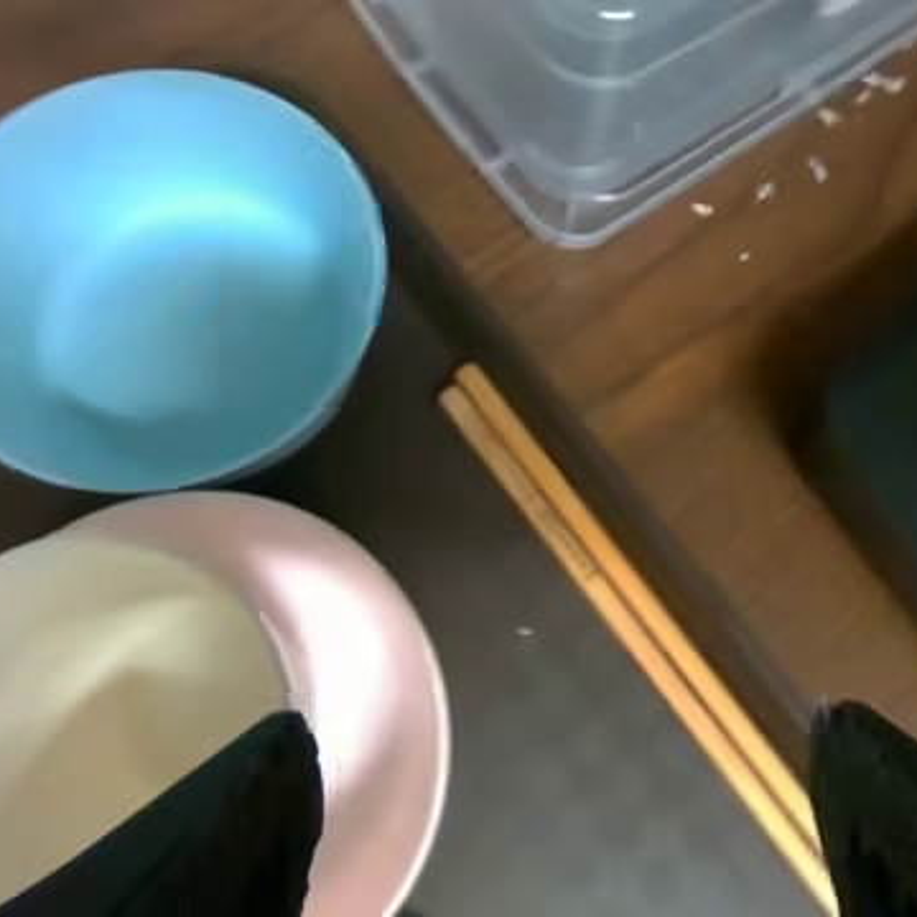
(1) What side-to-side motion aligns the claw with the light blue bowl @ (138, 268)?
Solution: Left by 13 cm.
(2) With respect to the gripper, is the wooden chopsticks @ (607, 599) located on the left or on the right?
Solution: Right.
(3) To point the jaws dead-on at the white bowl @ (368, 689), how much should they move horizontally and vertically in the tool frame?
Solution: Left by 4 cm and down by 6 cm.
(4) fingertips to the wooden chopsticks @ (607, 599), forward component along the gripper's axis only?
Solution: 13 cm.
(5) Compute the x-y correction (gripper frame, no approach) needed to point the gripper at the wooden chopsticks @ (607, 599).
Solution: Right by 2 cm and down by 7 cm.
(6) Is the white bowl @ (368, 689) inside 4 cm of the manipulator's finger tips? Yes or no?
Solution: No.
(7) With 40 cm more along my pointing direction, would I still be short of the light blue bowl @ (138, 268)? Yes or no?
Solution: No.
